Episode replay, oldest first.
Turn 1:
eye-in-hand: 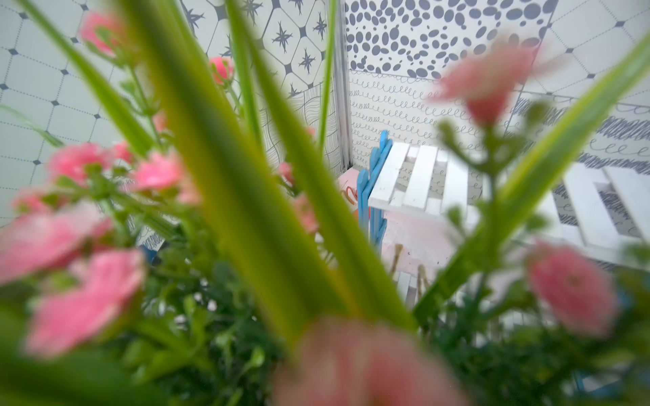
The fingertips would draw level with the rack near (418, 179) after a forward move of one hundred forty-eight millimetres.
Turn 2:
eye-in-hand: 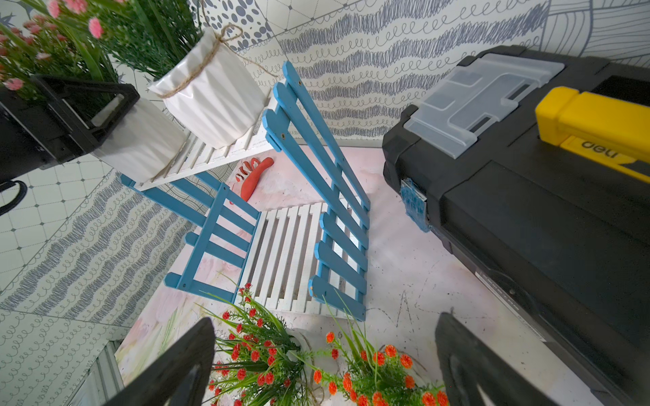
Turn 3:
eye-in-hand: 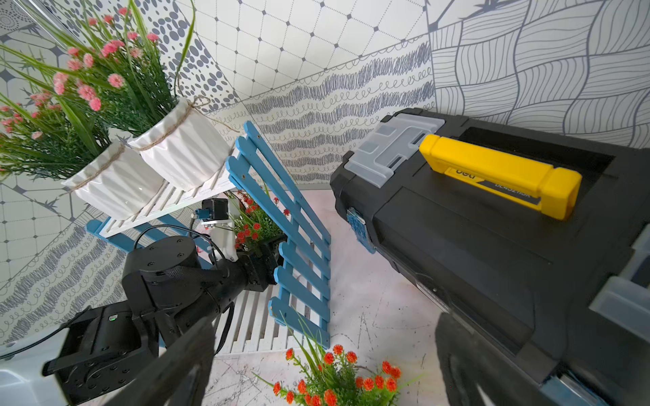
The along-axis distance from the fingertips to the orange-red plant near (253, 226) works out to two hundred forty-nine millimetres.
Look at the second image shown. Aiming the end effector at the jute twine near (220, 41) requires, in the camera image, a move up.
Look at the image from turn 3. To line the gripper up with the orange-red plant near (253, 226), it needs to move one hundred fifteen millimetres left.
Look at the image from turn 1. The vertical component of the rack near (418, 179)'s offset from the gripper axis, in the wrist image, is three millimetres up.
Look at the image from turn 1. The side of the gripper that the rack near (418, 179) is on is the right.
